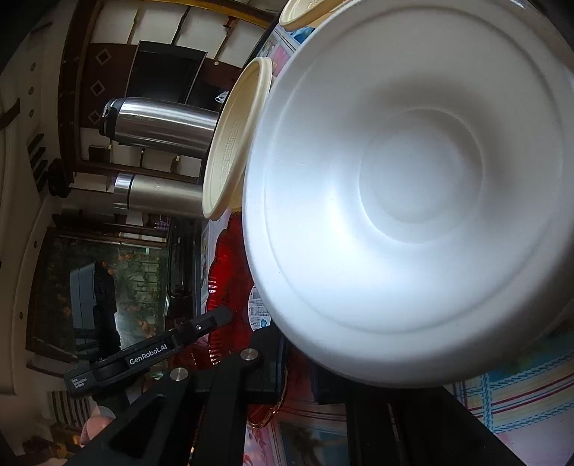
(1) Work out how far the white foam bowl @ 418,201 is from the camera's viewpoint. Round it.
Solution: approximately 3 inches
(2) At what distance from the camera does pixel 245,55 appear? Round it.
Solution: approximately 67 inches
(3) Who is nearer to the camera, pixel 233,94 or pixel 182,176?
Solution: pixel 233,94
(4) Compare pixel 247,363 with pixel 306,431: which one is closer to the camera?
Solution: pixel 247,363
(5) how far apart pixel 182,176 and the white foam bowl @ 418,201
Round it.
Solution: approximately 125 inches
